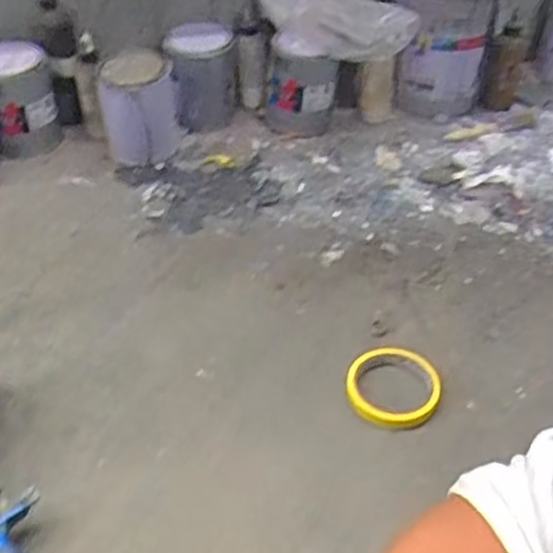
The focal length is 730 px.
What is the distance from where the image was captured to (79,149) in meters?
1.07

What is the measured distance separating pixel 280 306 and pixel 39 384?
0.924ft

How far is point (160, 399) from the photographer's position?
75.5 centimetres

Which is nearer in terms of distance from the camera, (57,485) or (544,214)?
(57,485)

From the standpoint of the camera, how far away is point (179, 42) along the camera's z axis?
1.07 meters

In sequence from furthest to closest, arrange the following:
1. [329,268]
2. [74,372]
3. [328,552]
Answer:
[329,268]
[74,372]
[328,552]

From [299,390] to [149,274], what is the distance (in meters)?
0.26

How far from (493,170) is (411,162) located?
0.12 m

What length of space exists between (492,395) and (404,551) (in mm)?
486

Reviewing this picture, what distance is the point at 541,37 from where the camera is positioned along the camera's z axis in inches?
46.32

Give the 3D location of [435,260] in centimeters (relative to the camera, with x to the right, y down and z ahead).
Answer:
(19.7, -2.0, 90.2)

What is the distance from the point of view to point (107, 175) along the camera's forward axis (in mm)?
1049

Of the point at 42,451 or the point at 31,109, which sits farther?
the point at 31,109

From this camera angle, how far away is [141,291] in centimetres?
88.7

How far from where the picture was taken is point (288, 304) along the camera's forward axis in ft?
2.82

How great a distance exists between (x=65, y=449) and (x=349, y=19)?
68.5 centimetres

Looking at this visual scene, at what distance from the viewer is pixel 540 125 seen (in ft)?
3.73

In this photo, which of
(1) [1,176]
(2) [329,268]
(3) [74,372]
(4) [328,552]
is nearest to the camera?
(4) [328,552]

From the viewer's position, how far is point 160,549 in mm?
667

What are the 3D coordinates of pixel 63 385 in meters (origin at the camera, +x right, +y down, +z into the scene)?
(-0.227, 0.116, 0.779)

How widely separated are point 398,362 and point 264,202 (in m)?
0.33

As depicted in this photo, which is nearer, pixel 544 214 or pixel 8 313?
pixel 8 313

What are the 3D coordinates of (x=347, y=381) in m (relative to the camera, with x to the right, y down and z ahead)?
(0.073, 0.108, 0.758)
